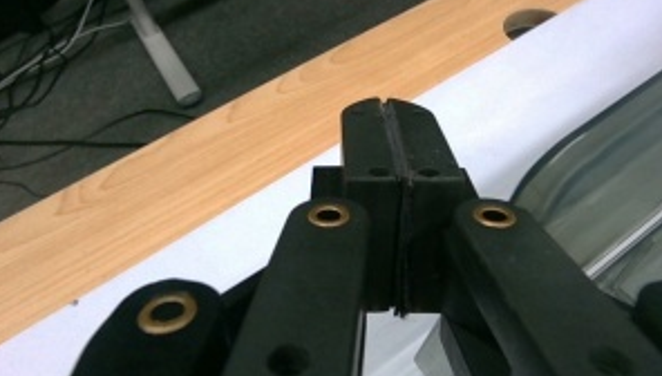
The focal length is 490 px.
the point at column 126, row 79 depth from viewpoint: 144cm
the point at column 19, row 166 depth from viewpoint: 127cm
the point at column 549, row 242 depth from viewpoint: 7cm
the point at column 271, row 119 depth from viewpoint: 34cm
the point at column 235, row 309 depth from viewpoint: 7cm
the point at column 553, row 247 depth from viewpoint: 7cm
